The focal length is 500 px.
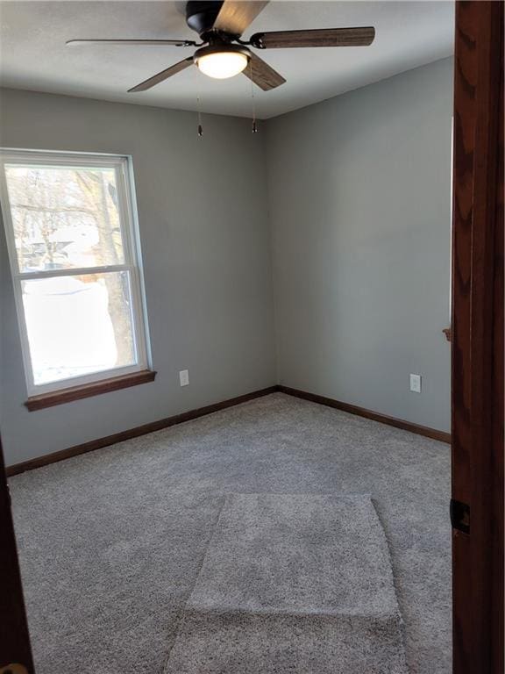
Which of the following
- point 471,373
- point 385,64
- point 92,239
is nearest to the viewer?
point 471,373

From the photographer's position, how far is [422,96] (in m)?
3.11

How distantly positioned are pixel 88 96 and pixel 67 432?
2.25 metres

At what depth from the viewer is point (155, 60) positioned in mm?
2646

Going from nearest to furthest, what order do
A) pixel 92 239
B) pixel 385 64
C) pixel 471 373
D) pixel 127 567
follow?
pixel 471 373
pixel 127 567
pixel 385 64
pixel 92 239

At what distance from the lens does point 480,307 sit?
71 cm

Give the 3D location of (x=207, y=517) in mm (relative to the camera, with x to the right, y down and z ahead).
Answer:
(-234, 935, 2586)

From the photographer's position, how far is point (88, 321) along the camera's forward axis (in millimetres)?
3562

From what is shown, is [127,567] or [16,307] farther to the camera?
[16,307]

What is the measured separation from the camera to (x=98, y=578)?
7.07 feet

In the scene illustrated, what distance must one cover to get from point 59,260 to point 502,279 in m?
3.19

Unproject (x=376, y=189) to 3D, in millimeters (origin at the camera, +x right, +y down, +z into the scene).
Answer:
(870, -1036, 3494)

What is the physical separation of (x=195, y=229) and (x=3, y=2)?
2149 mm

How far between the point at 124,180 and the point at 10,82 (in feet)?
3.10

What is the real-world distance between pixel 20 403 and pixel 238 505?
1.57 m

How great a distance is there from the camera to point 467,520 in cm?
78

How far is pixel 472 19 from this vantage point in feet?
2.18

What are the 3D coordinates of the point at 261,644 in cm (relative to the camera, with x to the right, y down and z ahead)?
(3, 107, 174)

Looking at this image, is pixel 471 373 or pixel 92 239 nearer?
pixel 471 373

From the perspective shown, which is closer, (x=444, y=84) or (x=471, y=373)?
(x=471, y=373)

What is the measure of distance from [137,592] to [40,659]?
410 millimetres

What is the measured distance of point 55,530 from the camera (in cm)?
255

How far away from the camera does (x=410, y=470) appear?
117 inches
